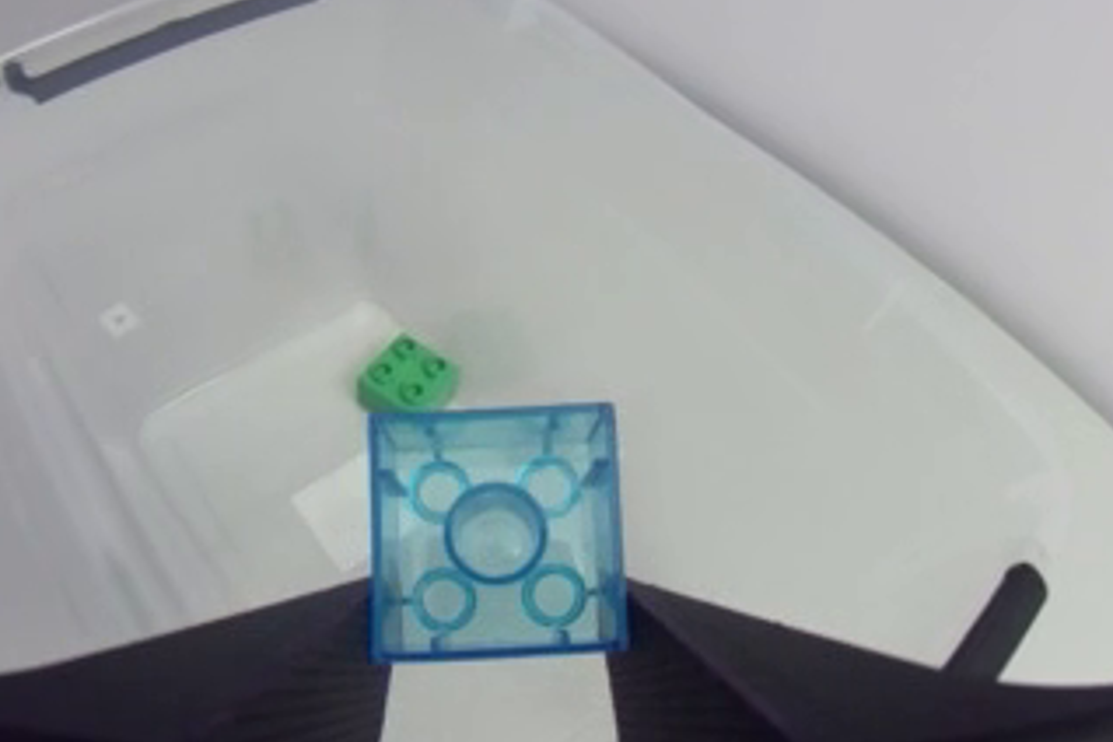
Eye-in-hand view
(1) What would you say the width of the translucent blue brick at (x=495, y=526) is?
Solution: approximately 3.2 cm
(2) Checking: how far is the green brick at (x=414, y=372) from the container at (x=176, y=26)?
Solution: approximately 16.8 cm
(3) Tell me the distance from the viewpoint to the translucent blue brick at (x=495, y=526).
Solution: approximately 10.0 cm
